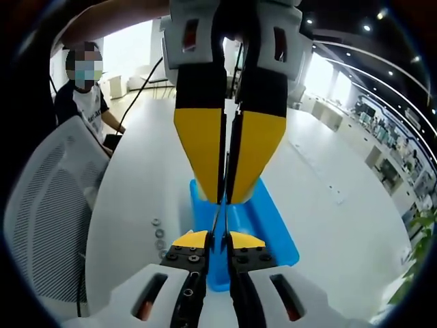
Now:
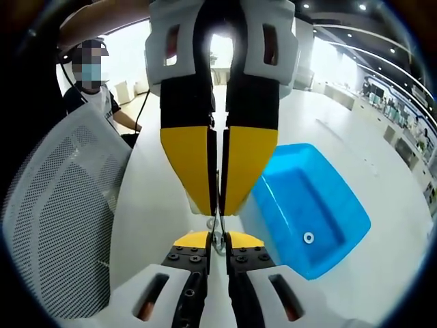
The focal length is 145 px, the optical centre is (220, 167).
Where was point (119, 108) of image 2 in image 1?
[107, 109]
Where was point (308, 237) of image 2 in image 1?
hidden
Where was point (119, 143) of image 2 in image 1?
[97, 150]
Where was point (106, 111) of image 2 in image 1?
[95, 109]
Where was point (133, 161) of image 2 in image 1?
[109, 170]
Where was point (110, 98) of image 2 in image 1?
[100, 97]
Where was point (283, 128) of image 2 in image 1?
hidden
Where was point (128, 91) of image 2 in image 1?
[121, 86]
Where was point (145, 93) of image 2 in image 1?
[137, 90]
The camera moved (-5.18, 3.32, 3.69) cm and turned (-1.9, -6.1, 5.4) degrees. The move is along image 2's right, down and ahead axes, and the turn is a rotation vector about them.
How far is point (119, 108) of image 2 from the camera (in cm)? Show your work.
Match in image 1: (107, 109)
Lens distortion: too large to triangulate
Depth by eye ≈ 66.2 cm
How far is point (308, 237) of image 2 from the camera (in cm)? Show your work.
Match in image 1: hidden, so can't triangulate
Depth by eye ≈ 14.1 cm
